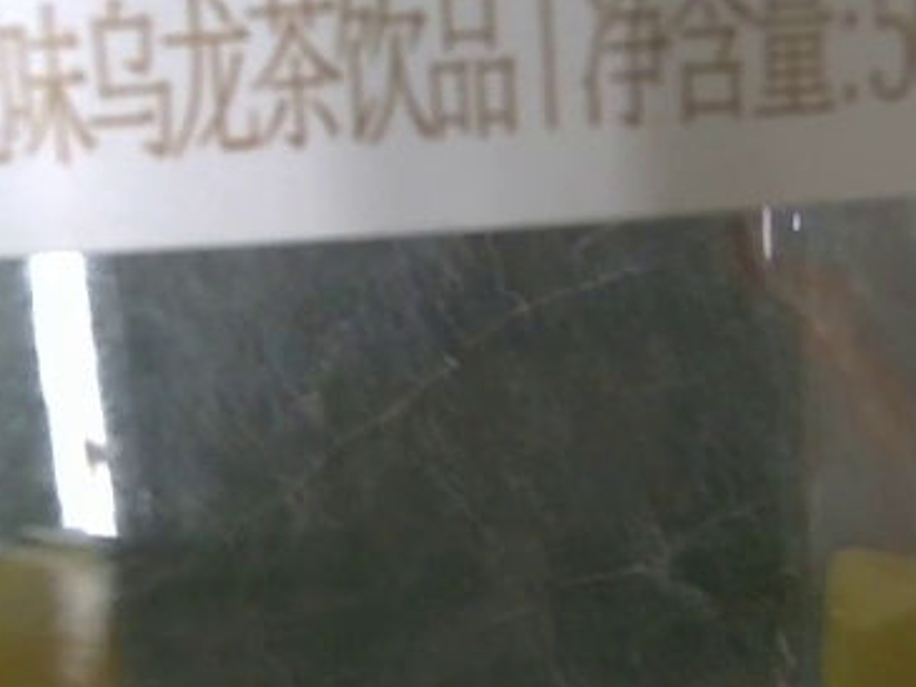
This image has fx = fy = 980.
<question>From where the fingers are now, what move reaches the bottle? Give all three directions. Report lengths in cm.</question>
<answer>Roughly 1.1 cm left, 1.3 cm up and 0.3 cm forward.</answer>
